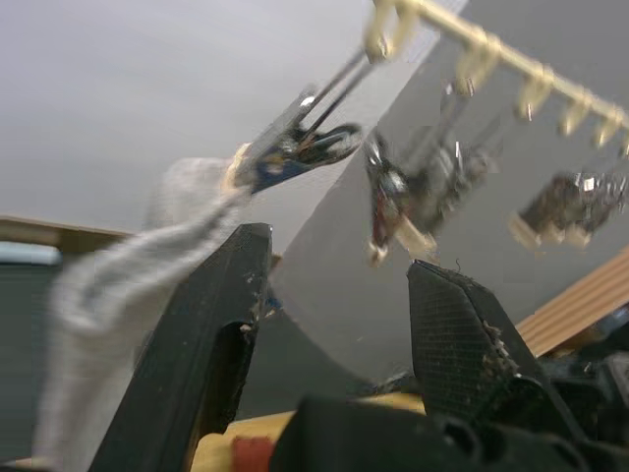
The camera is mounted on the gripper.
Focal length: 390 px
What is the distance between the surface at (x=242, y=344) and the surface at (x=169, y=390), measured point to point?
1.4 centimeters
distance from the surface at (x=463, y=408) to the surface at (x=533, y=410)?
1.1 centimeters
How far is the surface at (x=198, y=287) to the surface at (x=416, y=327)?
5.3 centimeters
